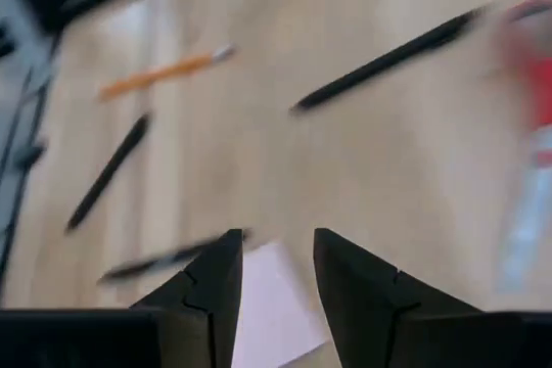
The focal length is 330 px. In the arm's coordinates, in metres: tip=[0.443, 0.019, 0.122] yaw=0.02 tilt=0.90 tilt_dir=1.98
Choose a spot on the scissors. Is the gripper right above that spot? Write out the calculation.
Scissors: at (535, 26)
Spot straight below the gripper: (346, 291)
Offset right in the picture ≈ 0.144 m
Offset up in the picture ≈ 0.157 m
Picture right, in the arm's axes = (cos(yaw), sin(yaw)) = (cos(0.02), sin(0.02)) = (1.000, 0.020)
Picture up, in the arm's axes = (-sin(yaw), cos(yaw)) = (-0.020, 1.000)
Move = offset right × picture right + offset up × picture up = 0.144 × (1.000, 0.020) + 0.157 × (-0.020, 1.000) = (0.141, 0.160) m
Target = tip + move = (0.443, 0.019) + (0.141, 0.160) = (0.584, 0.179) m
Distance to move = √(0.141² + 0.160²) = 0.213 m
Lined up (within 0.02 m)? 0.213 ≥ 0.02, so no
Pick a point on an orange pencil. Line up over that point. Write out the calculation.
Orange pencil: at (194, 62)
Spot straight below the gripper: (346, 291)
Offset right in the picture ≈ -0.123 m
Offset up in the picture ≈ 0.239 m
Picture right, in the arm's axes = (cos(yaw), sin(yaw)) = (cos(0.02), sin(0.02)) = (1.000, 0.020)
Picture up, in the arm's axes = (-sin(yaw), cos(yaw)) = (-0.020, 1.000)
Move = offset right × picture right + offset up × picture up = -0.123 × (1.000, 0.020) + 0.239 × (-0.020, 1.000) = (-0.128, 0.237) m
Target = tip + move = (0.443, 0.019) + (-0.128, 0.237) = (0.315, 0.256) m
Distance to move = √((-0.128)² + 0.237²) = 0.269 m
Lined up already (within 0.02 m)? 0.269 ≥ 0.02, so no
